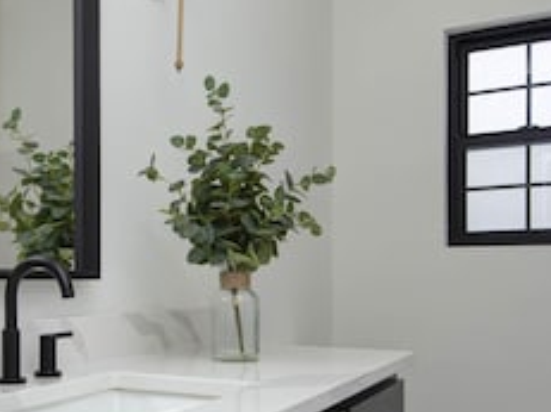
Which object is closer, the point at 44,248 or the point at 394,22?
the point at 44,248

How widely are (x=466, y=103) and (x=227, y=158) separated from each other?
1604mm

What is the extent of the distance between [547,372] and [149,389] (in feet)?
6.17

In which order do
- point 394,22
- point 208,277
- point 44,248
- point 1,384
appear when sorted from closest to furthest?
point 1,384
point 44,248
point 208,277
point 394,22

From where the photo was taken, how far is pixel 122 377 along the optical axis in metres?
1.32

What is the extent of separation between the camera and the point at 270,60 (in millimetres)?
2543

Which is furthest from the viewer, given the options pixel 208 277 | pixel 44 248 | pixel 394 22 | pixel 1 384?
pixel 394 22

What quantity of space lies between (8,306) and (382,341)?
2.06 m

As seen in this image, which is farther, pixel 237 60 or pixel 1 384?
pixel 237 60

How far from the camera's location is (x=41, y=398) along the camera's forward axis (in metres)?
1.10

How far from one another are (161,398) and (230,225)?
49 centimetres

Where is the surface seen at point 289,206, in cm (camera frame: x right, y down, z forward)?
(2, 0, 174)

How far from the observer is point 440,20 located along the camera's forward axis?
3.02m

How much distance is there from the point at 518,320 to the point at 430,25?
115 cm

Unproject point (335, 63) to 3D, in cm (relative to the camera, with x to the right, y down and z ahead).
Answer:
(22, -57, 315)

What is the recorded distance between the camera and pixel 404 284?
2.97 metres

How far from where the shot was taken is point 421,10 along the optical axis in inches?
120

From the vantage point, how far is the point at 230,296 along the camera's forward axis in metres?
1.65

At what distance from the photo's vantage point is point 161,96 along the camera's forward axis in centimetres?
184

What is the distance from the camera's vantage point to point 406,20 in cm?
307

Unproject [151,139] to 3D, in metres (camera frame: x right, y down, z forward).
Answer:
(-0.31, -0.16, 1.78)

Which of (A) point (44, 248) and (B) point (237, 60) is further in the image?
(B) point (237, 60)

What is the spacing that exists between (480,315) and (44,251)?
195 centimetres
